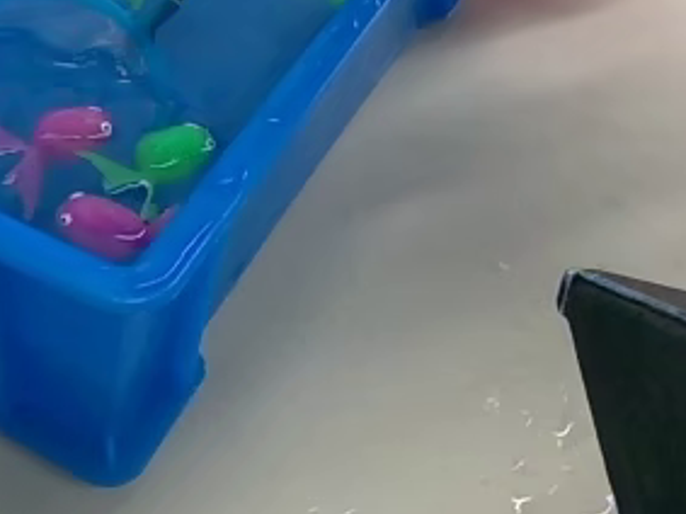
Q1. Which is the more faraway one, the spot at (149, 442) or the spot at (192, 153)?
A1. the spot at (192, 153)

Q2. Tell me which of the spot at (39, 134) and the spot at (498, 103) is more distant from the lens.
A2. the spot at (498, 103)

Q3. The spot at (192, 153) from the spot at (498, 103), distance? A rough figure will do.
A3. 14 cm

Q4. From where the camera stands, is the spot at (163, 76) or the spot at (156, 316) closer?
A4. the spot at (156, 316)

